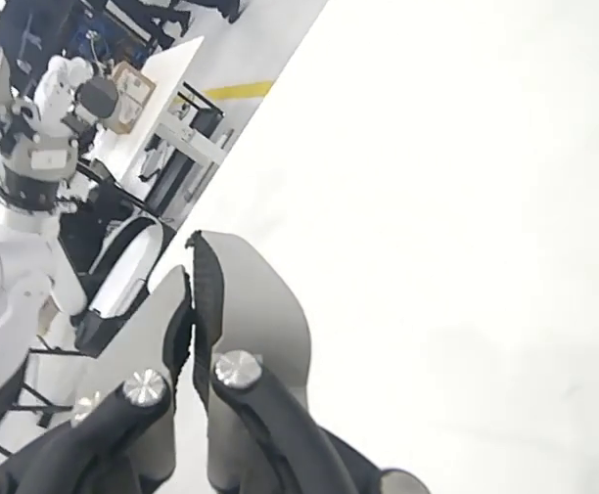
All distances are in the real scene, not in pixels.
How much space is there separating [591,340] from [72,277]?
6.297 ft

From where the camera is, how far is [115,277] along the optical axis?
74.31 inches

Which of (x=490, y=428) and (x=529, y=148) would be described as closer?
(x=490, y=428)

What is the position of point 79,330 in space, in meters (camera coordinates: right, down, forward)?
(-1.000, 0.381, 1.857)

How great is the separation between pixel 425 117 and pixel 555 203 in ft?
0.501

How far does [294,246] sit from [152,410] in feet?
1.304

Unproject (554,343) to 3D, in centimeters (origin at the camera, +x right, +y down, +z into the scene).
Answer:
(13.5, 5.4, 27.8)

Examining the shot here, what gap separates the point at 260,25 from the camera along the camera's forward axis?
282.1 centimetres

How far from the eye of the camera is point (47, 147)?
404 mm

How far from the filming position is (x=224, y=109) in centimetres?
267.5

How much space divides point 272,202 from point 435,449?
33.2cm

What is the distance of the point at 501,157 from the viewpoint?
0.363 metres

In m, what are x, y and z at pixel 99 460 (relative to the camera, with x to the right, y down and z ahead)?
(-0.035, 0.038, 0.071)

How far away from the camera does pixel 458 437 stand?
0.918 feet

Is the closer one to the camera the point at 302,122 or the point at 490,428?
the point at 490,428

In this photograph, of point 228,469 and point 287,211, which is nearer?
point 228,469

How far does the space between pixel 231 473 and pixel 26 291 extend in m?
0.460

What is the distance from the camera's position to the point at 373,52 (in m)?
0.547

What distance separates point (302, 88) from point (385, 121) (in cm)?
19.5

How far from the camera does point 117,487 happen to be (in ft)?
0.251

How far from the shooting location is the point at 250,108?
2.431 meters

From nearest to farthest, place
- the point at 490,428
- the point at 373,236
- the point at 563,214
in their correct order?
1. the point at 490,428
2. the point at 563,214
3. the point at 373,236

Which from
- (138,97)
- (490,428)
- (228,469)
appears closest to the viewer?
(228,469)
